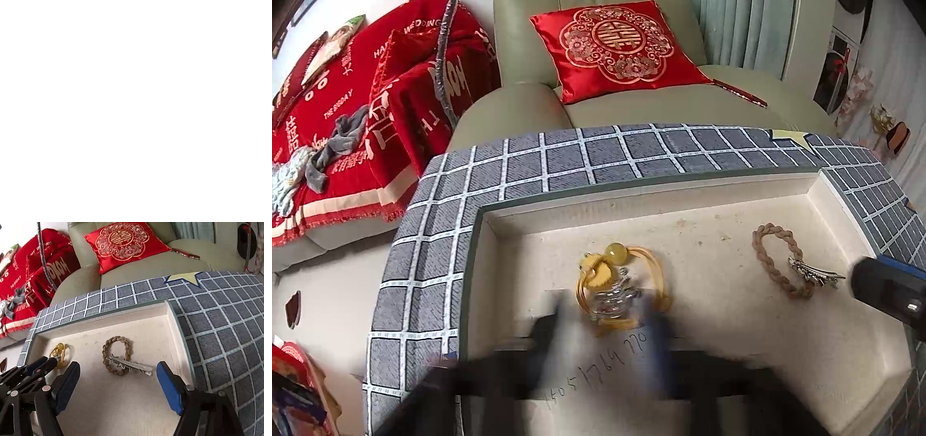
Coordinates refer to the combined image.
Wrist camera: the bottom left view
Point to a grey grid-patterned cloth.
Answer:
(230,335)

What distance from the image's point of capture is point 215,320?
0.173 meters

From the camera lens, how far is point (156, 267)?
0.468m

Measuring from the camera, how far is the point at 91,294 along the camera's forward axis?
0.968 ft

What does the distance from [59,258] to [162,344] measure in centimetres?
107.8

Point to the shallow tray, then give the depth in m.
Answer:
(101, 394), 0.147 m

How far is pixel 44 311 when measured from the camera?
0.325m

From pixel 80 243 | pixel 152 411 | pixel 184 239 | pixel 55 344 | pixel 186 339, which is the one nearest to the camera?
pixel 152 411

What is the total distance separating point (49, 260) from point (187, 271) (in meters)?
0.977

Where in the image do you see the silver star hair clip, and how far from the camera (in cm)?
(131, 365), 15.8 cm

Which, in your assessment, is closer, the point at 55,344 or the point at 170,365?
the point at 170,365

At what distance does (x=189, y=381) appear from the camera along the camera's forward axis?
11.7cm

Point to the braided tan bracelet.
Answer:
(117, 354)

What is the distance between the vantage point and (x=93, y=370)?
17.1cm

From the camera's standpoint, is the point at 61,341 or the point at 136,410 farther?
the point at 61,341

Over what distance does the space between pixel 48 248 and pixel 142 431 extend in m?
1.328

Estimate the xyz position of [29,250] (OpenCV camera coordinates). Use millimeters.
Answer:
(-1079, -882, 767)

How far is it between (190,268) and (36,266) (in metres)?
0.984

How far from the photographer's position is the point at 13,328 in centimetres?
76.3

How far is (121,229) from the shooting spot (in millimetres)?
544

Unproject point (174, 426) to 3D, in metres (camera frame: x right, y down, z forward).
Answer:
(0.055, 0.115, 0.105)
